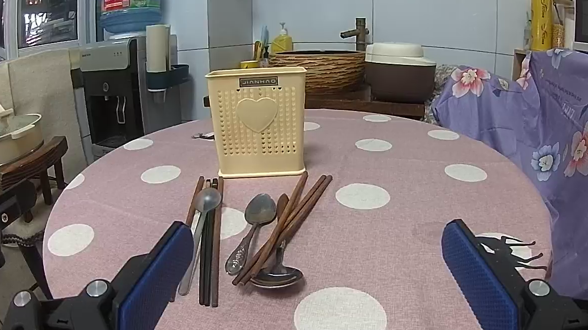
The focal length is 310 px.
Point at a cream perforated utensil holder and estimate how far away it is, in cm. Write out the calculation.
Position in the image: (261, 122)
Edge pixels: (213, 124), (303, 120)
Span in the image = sqrt((303 - 213)^2 + (124 - 120)^2) = 90 px
Actual span ≈ 13.0 cm
Depth = focal length * actual span / span in the image = 310 * 13.0 / 90 = 44.8 cm
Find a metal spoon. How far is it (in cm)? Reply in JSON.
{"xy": [207, 200], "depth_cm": 34.9}
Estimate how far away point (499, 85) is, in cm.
86.3
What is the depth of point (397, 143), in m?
0.597
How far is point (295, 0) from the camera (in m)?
1.383
